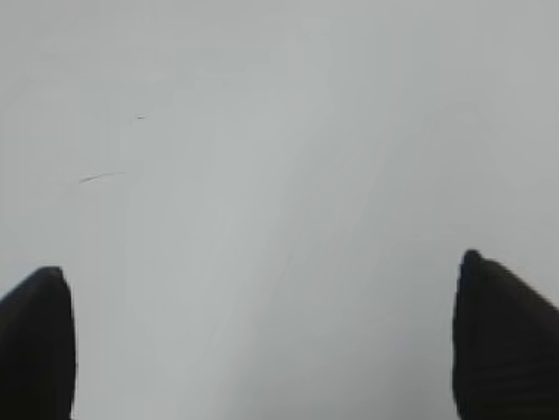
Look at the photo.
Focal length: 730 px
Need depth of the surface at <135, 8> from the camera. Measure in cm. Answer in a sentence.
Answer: The surface at <135, 8> lies at roughly 44.6 cm from the camera.
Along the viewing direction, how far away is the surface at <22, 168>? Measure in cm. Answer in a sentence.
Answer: From the lens, the surface at <22, 168> is about 38.6 cm away.
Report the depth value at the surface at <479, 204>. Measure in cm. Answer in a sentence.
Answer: The distance from the camera to the surface at <479, 204> is 38.4 cm.
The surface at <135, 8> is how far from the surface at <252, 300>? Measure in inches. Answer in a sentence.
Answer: The estimated distance from the surface at <135, 8> to the surface at <252, 300> is 8.2 in.
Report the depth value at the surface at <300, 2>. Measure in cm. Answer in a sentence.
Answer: In this image, the depth of the surface at <300, 2> is roughly 45.2 cm.
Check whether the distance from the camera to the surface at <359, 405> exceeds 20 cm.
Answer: yes
